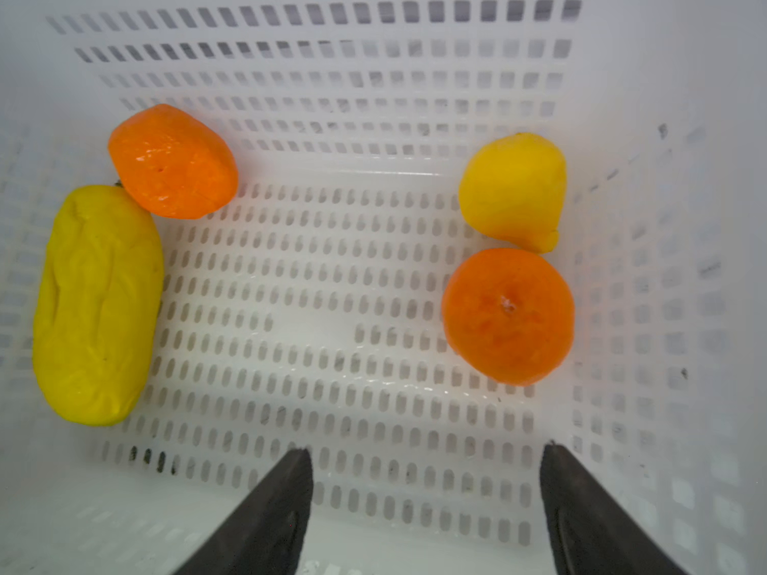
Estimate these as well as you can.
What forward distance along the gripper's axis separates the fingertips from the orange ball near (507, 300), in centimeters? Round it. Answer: ~6 centimeters
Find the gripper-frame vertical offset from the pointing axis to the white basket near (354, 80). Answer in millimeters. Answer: up by 89 millimeters
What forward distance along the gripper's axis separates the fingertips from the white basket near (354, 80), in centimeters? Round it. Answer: ~13 centimeters
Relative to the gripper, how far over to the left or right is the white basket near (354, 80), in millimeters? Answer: left by 30 millimeters
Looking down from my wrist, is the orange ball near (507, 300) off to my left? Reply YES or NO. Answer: NO
